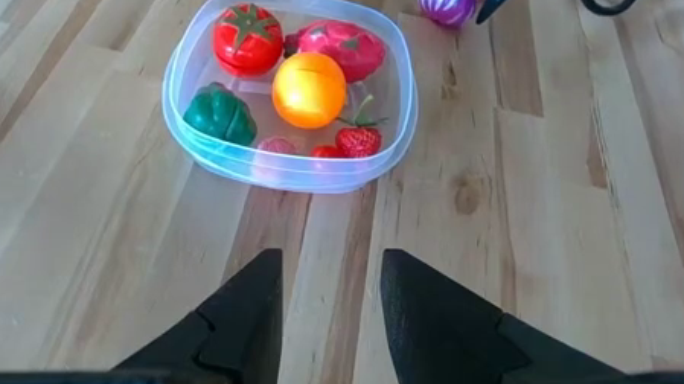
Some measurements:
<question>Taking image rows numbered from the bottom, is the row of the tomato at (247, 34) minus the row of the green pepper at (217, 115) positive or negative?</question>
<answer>positive</answer>
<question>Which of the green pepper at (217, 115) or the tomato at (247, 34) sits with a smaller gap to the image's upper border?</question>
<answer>the tomato</answer>
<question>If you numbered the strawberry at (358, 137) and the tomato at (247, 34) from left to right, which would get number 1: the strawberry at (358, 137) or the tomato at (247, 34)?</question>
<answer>the tomato</answer>
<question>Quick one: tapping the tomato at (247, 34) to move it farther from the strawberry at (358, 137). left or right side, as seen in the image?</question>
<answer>right</answer>
